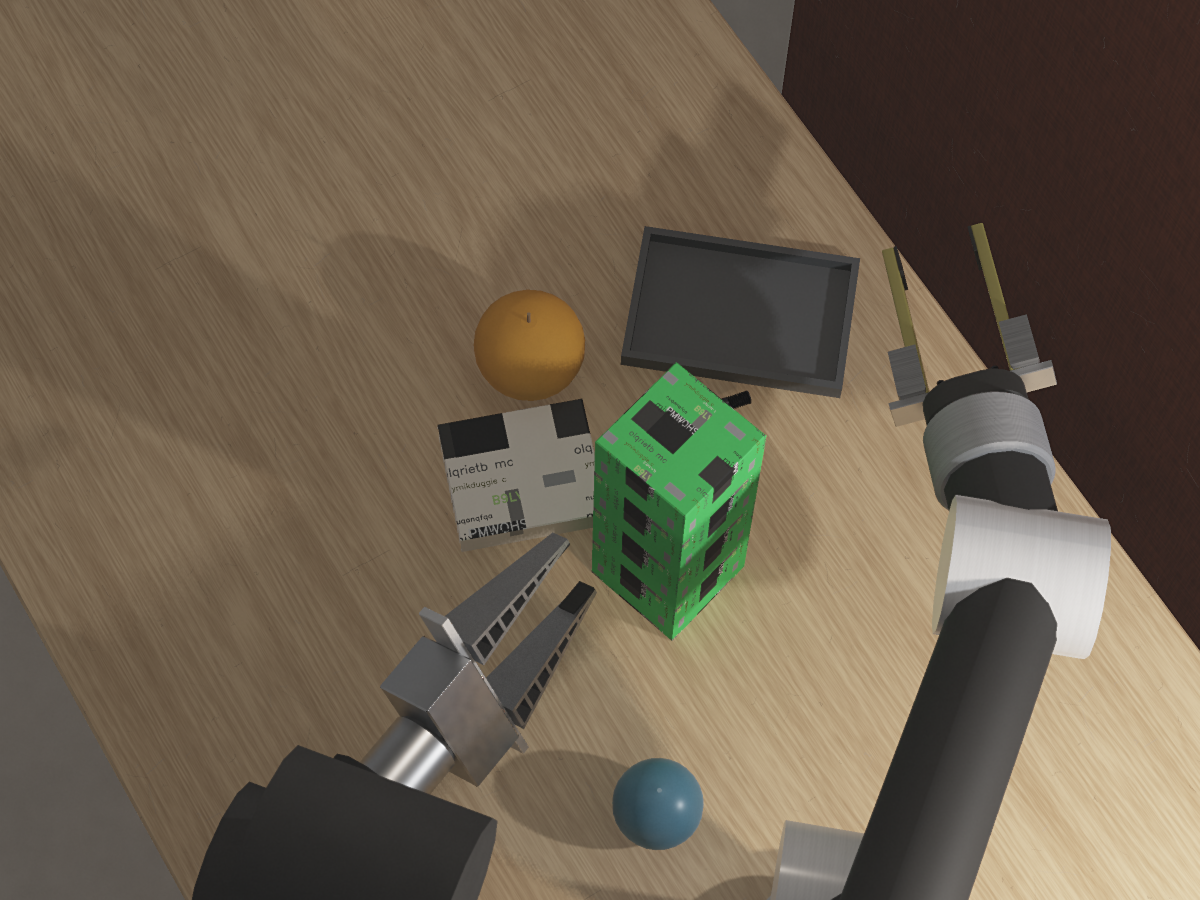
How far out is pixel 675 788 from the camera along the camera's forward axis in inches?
60.65

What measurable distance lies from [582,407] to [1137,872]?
46.8cm

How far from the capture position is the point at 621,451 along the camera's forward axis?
1.471 m

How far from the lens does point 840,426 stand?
1706 millimetres

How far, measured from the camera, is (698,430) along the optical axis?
1.477m

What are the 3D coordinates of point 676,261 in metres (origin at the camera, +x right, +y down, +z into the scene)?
(0.053, -0.131, 1.754)

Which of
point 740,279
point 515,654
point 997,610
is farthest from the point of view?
point 740,279

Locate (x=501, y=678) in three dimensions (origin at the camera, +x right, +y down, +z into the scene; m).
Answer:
(-0.059, 0.138, 1.520)

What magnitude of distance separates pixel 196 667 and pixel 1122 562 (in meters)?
0.610

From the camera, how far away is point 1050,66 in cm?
216.4

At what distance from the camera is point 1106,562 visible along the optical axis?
56.92 inches

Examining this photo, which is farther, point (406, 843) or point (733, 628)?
point (733, 628)

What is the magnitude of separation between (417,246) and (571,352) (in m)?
0.163

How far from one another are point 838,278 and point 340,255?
347 mm

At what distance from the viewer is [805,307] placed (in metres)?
1.740

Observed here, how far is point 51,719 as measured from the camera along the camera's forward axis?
100.81 inches

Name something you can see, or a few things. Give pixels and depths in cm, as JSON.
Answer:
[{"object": "ball", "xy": [657, 804], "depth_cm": 153.6}, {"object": "tray", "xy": [741, 311], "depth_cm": 173.8}]

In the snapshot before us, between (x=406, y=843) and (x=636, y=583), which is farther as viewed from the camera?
(x=636, y=583)
